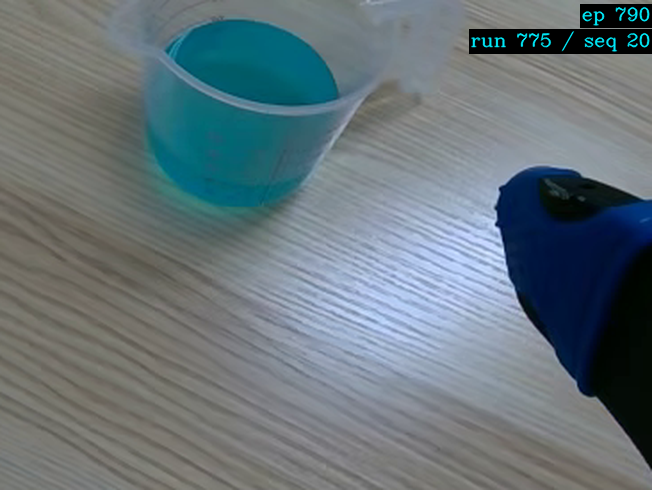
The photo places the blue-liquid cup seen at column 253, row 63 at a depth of 0.28 metres.
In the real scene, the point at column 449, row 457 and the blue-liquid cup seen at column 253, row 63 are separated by 0.18 metres, point to point.
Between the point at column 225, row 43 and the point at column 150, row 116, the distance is 0.04 metres.
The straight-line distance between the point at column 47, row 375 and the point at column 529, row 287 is 0.21 metres.
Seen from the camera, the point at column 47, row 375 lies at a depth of 0.26 metres.
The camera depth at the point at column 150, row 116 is 0.27 metres.
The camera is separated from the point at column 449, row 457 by 0.28 metres.
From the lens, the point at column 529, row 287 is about 0.11 metres away.
